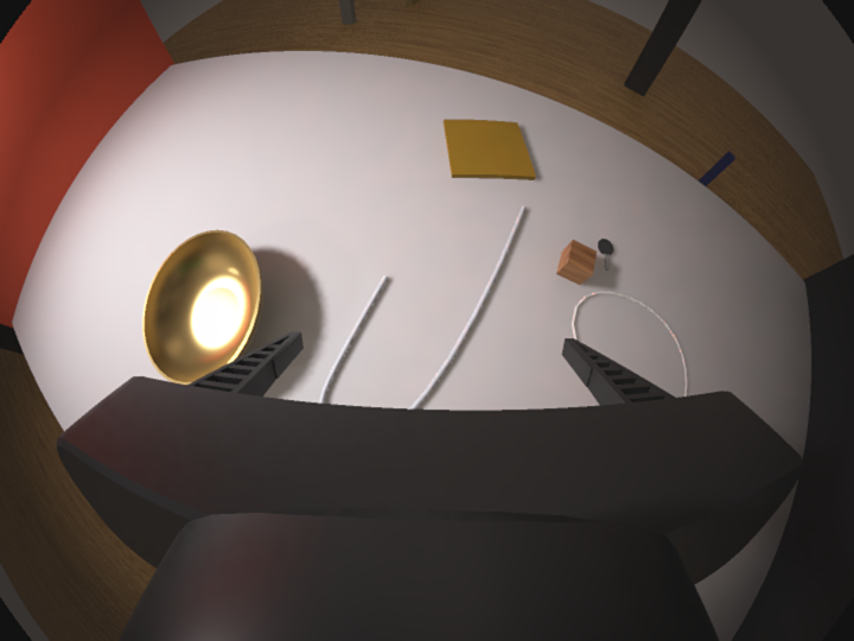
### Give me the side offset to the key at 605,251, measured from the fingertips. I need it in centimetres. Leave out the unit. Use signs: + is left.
-19.7

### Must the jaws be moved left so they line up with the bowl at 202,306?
yes

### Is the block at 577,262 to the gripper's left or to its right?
right

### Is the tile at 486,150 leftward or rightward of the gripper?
right

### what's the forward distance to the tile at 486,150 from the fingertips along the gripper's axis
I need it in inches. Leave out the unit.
11.1

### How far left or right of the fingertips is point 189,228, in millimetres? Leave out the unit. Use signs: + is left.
+318

